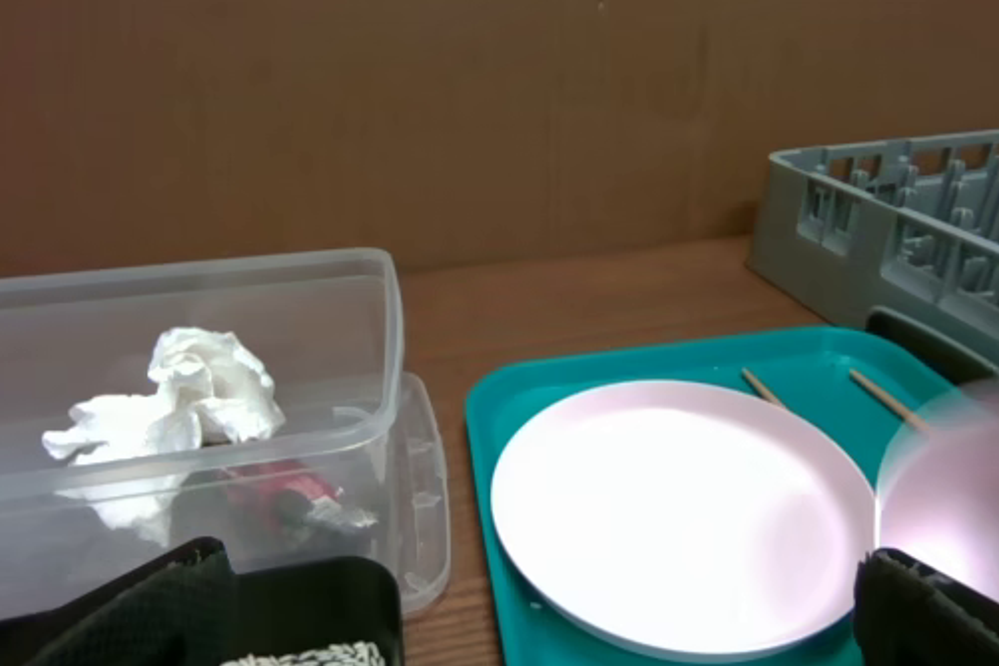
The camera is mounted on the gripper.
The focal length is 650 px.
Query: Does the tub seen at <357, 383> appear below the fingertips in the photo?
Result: No.
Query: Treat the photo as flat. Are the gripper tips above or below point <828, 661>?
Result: The gripper tips appear above point <828, 661> in the photo.
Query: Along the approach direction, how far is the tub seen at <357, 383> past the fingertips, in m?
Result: It's 0.292 m.
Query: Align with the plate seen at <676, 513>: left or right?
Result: Right, I think.
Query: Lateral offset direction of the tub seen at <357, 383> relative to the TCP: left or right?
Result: The tub seen at <357, 383>? left.
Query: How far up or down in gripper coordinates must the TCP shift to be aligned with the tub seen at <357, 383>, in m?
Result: The up/down move of the end effector in its own frame that lines it up with the tub seen at <357, 383> is 0.133 m down.
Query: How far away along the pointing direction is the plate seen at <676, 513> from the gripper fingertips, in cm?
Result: Something like 18.8 cm.
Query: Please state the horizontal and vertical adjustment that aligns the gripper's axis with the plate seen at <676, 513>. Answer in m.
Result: Go 0.065 m to the right and 0.150 m down.
